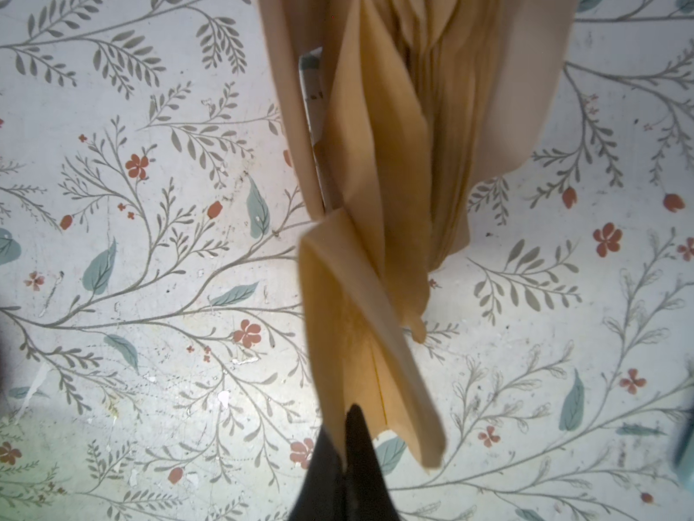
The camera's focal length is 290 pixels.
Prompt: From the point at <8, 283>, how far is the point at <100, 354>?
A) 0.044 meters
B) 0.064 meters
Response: B

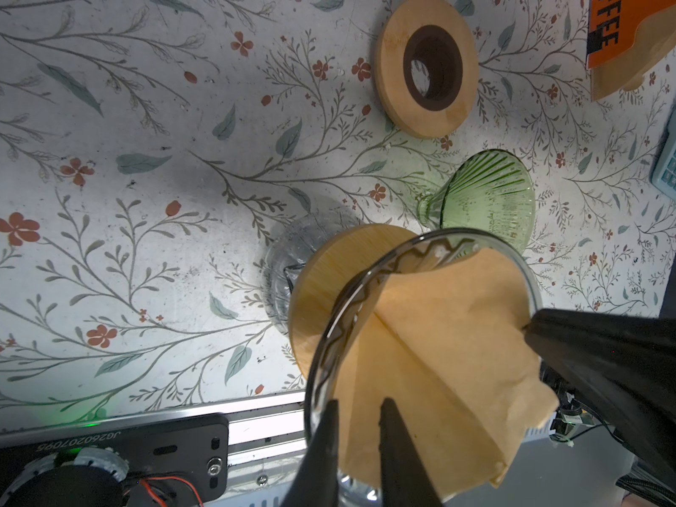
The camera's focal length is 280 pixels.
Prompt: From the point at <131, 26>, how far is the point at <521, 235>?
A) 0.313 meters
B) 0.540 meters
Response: A

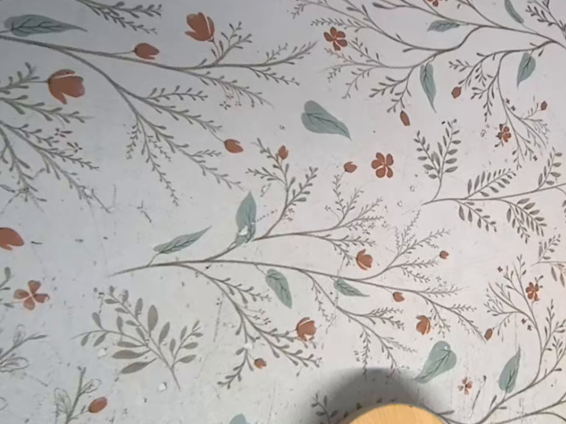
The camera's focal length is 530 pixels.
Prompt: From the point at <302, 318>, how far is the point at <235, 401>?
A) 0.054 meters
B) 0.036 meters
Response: A

